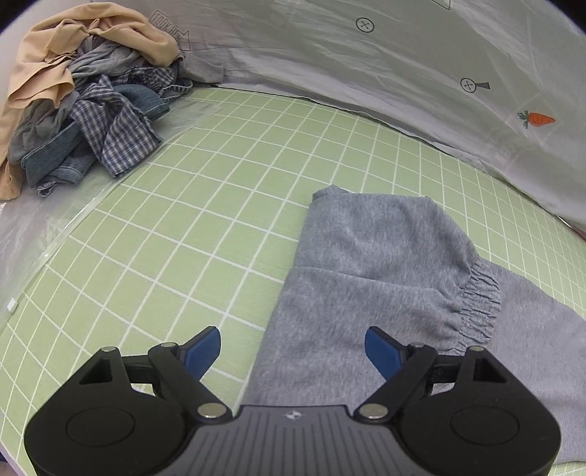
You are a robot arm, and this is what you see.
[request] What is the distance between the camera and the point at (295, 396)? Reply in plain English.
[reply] From where the picture was taken, the point at (295, 396) is about 17.4 centimetres away.
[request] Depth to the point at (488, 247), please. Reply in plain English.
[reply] The distance between the camera and the point at (488, 247) comes out to 30.1 centimetres.
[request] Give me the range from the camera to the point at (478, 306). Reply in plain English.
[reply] The camera is separated from the point at (478, 306) by 20.5 centimetres.
